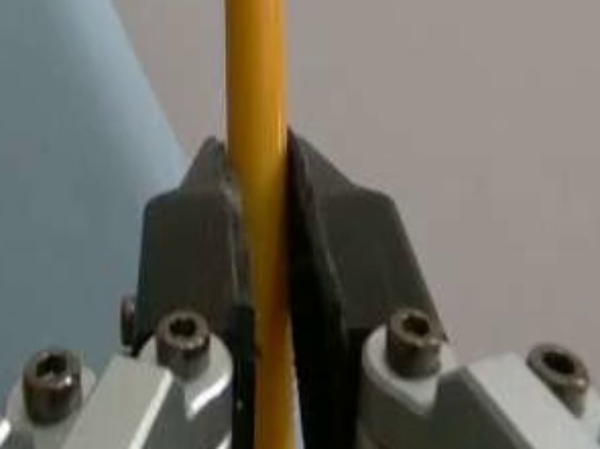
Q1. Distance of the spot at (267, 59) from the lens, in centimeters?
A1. 13.3 cm

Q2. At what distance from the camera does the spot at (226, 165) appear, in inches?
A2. 5.1 in

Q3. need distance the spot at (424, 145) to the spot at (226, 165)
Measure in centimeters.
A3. 61.8 cm

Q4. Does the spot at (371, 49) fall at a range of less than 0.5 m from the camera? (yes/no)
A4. no

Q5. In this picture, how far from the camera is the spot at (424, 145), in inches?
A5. 28.7 in

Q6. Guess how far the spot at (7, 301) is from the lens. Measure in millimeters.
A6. 507 mm

